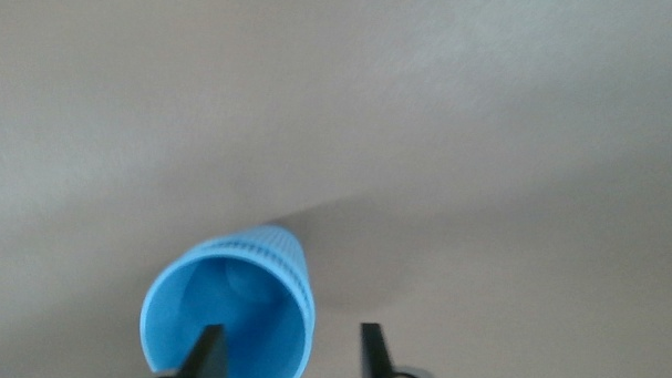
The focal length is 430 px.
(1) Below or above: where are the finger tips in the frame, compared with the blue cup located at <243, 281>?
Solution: Below.
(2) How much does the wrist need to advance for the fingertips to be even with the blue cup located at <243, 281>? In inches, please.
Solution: Approx. 5.5 in.
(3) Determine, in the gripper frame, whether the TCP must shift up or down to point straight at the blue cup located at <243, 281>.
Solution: Down.
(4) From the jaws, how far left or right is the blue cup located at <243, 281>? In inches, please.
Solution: Left: 1.7 in.
